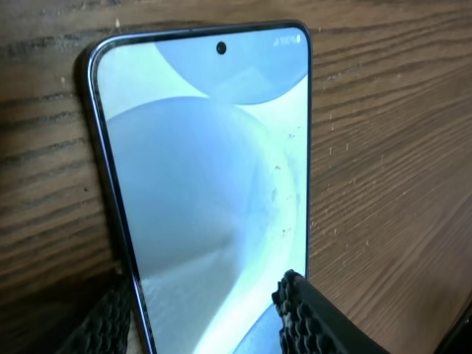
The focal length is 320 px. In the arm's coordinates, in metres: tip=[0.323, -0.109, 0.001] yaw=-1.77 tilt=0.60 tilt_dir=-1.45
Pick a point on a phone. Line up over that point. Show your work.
Phone: pixel (199, 90)
Where the gripper would land: (177, 276)
Offset right in the picture: about 0.008 m
Offset up in the picture: about 0.058 m
Picture right, in the arm's axes = (cos(yaw), sin(yaw)) = (cos(-1.77), sin(-1.77)) = (-0.198, -0.980)
Picture up, in the arm's axes = (-sin(yaw), cos(yaw)) = (0.980, -0.198)
Move = offset right * picture right + offset up * picture up = 0.008 * (-0.198, -0.980) + 0.058 * (0.980, -0.198) = (0.055, -0.019) m
Target = tip + move = (0.323, -0.109) + (0.055, -0.019) = (0.378, -0.128) m
Length of the move = sqrt(0.055^2 + (-0.019)^2) = 0.058 m
Lined up before the move (within 0.02 m)? 0.058 >= 0.02, so no
